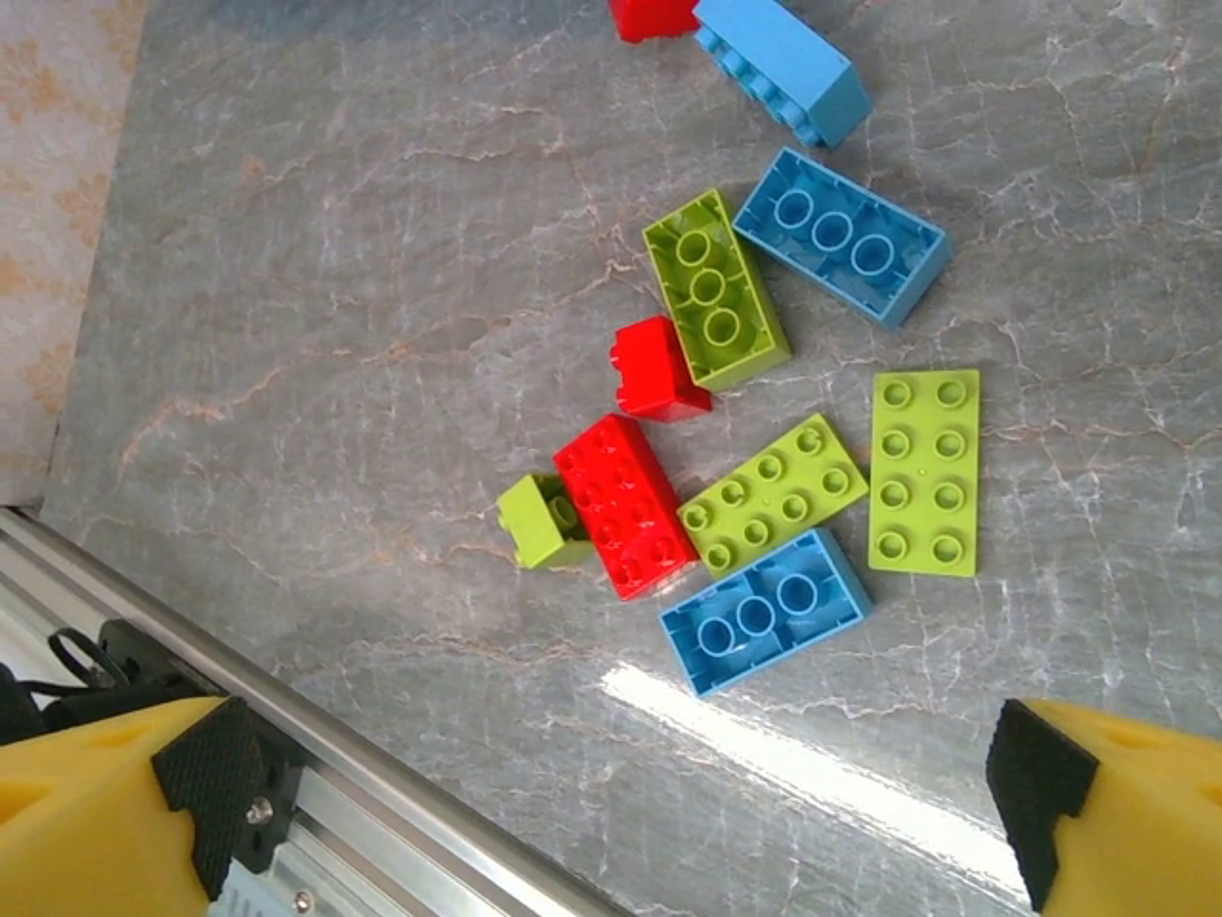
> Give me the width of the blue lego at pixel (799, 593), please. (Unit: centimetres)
about 3.1 centimetres
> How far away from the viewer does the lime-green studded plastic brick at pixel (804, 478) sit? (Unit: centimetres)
about 25.2 centimetres
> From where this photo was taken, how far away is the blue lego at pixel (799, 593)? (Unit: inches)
about 9.6 inches
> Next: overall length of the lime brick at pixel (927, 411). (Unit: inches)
about 2.5 inches
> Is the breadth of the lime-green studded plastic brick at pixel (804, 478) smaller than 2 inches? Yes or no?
yes
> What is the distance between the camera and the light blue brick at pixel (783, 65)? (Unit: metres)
about 0.244 metres
